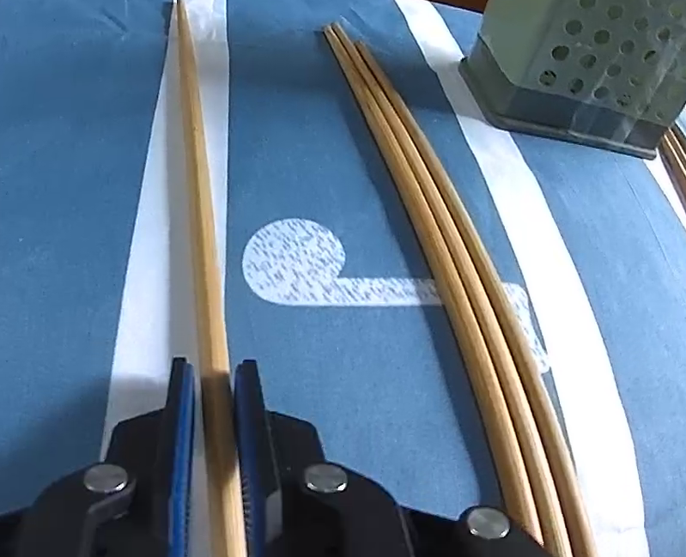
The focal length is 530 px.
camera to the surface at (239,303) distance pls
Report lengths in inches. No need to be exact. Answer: 6 inches
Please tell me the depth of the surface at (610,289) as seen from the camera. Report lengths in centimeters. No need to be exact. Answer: 19 centimeters
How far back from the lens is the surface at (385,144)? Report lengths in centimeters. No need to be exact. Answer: 20 centimeters
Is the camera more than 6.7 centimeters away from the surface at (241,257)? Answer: yep
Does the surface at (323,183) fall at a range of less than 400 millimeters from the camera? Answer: yep
